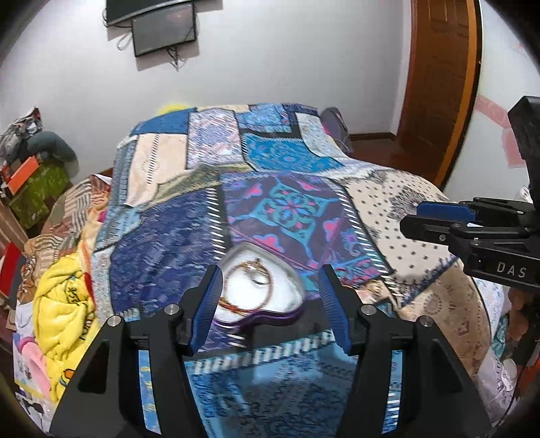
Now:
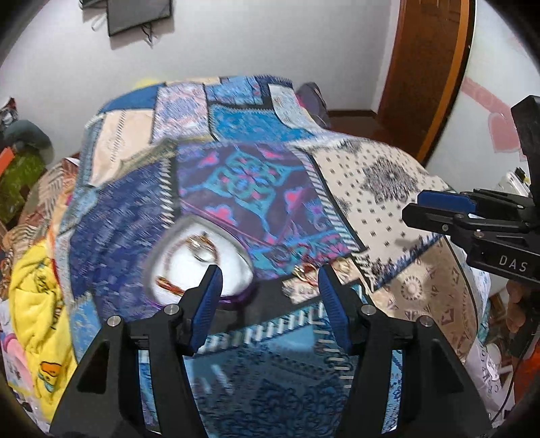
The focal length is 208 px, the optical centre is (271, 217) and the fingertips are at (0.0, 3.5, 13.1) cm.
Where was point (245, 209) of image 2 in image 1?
[290, 237]
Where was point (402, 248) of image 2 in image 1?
[425, 269]
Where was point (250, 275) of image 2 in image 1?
[300, 296]
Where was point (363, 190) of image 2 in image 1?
[390, 218]
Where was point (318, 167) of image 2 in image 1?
[350, 198]
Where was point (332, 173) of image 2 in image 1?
[363, 203]
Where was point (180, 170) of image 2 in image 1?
[227, 199]
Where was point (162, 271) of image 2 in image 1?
[221, 292]
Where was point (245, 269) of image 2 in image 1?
[295, 290]
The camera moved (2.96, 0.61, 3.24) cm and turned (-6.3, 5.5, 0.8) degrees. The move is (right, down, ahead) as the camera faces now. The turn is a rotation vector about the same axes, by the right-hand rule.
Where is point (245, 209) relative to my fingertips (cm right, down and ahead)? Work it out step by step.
Match in image 1: (290, 237)
Lens distortion: small
Corrected for the turn = (290, 237) rotated by (6.3, -5.5, -0.8) degrees = (270, 214)
Disparity in x = 270 − 245 = 25 px
Pixels from centre = 270 − 271 = -1 px
Depth = (focal length × move right − pixels from centre × move ahead) / disparity = (208 × 2.96 − (-1) × 3.24) / 25 = (615.68 − (-3.24)) / 25 = 618.92 / 25 = 24.8 cm
Right of the camera = (x − centre x) × depth / focal length = (245 − 271) × 24.8 / 208 = -3.1 cm
Down from the camera = (y − centre y) × depth / focal length = (209 − 217) × 24.8 / 208 = -1.0 cm
Offset = (right, down, depth) − fingertips = (-3.1, -1.0, 24.8) − (0.0, 3.5, 13.1) = (-3.1, -4.5, 11.7) cm
Is that point where the fingertips would close? no
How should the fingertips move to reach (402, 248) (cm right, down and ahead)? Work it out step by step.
Match in image 1: (425, 269)
Lens distortion: too large to triangulate
Estimated depth ≈ 21.1 cm
Right of the camera ≈ 15.8 cm
Down from the camera ≈ 3.7 cm
Offset = (right, down, depth) − fingertips = (15.8, 3.7, 21.1) − (0.0, 3.5, 13.1) = (15.8, 0.2, 8.0) cm
Is that point where the fingertips would close? no
